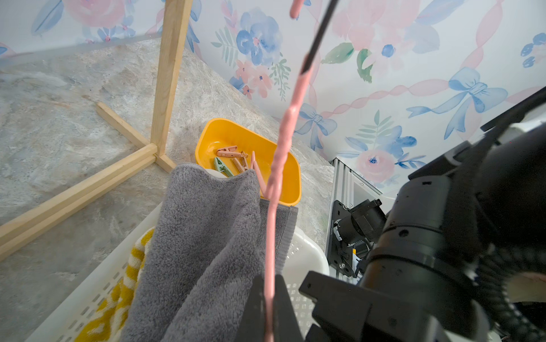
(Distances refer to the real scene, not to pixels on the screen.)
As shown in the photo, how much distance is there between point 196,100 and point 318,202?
0.45 meters

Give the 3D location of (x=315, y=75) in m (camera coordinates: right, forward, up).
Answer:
(0.149, 0.613, 0.295)

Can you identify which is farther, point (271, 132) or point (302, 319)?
point (271, 132)

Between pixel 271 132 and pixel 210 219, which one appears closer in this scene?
pixel 210 219

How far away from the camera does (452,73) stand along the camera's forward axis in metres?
0.50

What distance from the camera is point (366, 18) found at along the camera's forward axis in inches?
19.37

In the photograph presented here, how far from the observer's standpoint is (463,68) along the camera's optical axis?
490 millimetres

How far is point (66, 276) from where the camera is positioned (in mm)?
237

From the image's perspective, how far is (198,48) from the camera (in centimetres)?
69.3

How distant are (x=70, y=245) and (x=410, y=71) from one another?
79.4 centimetres

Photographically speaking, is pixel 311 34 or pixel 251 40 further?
pixel 251 40

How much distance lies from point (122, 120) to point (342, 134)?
0.65 metres

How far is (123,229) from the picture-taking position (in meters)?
0.29

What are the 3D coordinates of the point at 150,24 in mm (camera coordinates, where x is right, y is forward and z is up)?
(-371, 596, 436)

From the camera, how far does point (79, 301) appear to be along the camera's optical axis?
16.2cm

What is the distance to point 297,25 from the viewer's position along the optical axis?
55.1 cm

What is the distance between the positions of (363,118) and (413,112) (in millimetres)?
137
